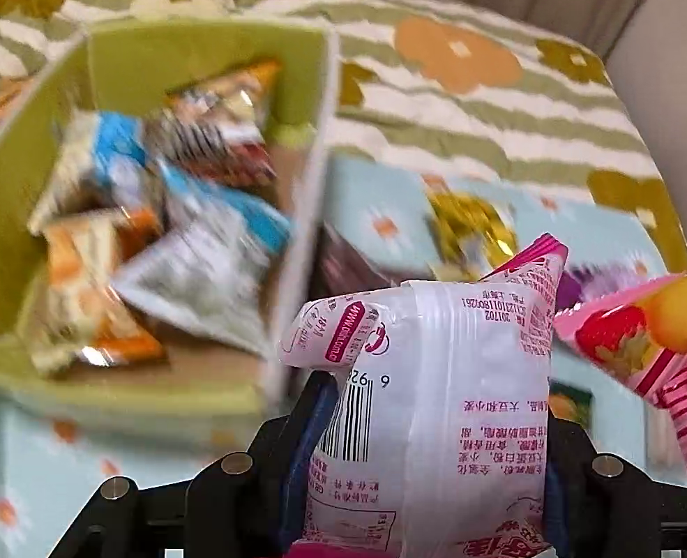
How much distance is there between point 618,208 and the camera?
0.69m

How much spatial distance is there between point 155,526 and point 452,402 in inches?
2.71

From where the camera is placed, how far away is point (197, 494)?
7.2 centimetres

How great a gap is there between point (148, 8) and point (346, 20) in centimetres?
53.6

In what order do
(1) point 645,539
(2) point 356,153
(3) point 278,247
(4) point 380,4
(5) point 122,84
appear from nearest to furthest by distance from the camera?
(1) point 645,539 → (3) point 278,247 → (5) point 122,84 → (2) point 356,153 → (4) point 380,4

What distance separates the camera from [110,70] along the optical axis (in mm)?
341

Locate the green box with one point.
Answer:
(299, 240)

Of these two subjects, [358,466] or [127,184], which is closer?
[358,466]

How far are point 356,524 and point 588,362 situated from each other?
0.33 meters

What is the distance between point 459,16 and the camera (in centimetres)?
101.8

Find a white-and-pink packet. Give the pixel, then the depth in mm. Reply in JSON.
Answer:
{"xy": [425, 400], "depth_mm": 87}

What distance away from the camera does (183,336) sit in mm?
299

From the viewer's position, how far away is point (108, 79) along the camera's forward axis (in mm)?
347

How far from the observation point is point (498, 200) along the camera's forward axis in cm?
44.1

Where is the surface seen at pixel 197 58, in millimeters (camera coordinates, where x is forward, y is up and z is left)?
(349, 203, 145)

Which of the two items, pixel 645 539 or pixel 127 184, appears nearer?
pixel 645 539

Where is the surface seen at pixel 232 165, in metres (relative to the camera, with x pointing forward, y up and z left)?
(0.340, 0.093, 0.094)

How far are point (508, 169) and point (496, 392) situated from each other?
73.3cm

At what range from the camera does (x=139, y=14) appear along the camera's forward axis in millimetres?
862
